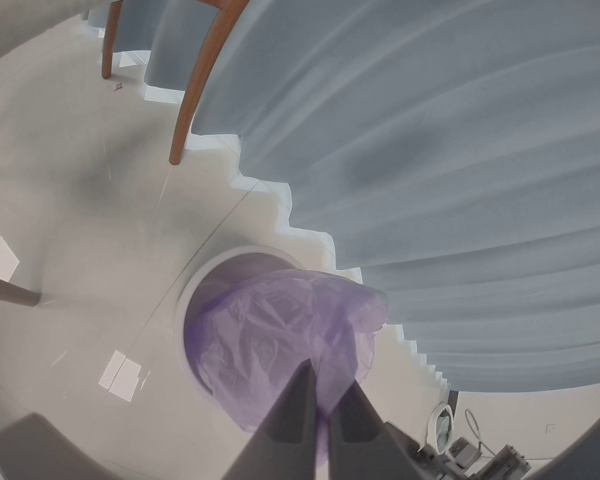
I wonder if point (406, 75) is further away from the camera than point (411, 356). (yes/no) No
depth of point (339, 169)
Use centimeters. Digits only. 47.5
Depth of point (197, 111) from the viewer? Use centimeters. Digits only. 40.3
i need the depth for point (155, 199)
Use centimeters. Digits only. 41.4
